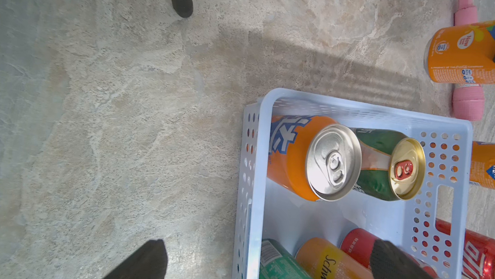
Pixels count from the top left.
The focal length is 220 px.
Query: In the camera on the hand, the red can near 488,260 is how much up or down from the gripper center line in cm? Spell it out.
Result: twenty-two centimetres down
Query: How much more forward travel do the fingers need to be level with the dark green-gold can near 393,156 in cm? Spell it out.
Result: ten centimetres
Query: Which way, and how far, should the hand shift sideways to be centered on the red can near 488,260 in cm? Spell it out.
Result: thirty-one centimetres right
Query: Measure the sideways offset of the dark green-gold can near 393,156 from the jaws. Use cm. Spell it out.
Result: eleven centimetres right
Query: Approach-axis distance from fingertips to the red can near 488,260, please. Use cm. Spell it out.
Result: fourteen centimetres
